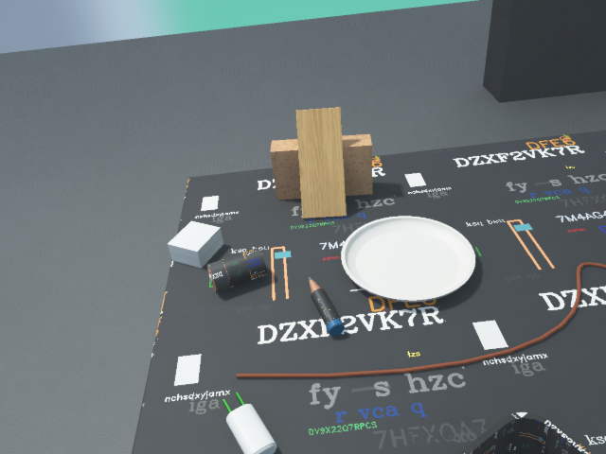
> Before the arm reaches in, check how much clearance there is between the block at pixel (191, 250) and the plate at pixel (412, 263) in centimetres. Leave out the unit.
15.6
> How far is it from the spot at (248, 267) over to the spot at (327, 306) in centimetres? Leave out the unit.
10.5
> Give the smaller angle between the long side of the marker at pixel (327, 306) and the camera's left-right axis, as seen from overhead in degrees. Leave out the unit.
72
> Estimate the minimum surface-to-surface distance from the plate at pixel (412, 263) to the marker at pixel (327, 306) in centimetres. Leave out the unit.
3.2
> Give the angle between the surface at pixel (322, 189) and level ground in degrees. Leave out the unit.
58
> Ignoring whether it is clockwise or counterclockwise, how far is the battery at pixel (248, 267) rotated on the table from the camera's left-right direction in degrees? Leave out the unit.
24
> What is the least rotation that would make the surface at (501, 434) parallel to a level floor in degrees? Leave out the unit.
89
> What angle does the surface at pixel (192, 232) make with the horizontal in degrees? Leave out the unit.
0
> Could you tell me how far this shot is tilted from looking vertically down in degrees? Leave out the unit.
54
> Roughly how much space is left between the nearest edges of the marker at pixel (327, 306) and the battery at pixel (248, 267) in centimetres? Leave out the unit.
4.8
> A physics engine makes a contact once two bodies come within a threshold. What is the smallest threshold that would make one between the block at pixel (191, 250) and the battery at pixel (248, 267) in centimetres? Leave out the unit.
2.8
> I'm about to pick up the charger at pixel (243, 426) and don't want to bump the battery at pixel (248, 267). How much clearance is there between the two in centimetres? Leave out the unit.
14.0
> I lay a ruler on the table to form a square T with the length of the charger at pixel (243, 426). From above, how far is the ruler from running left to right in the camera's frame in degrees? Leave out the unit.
27
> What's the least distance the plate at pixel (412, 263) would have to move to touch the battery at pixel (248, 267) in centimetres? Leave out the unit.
8.6
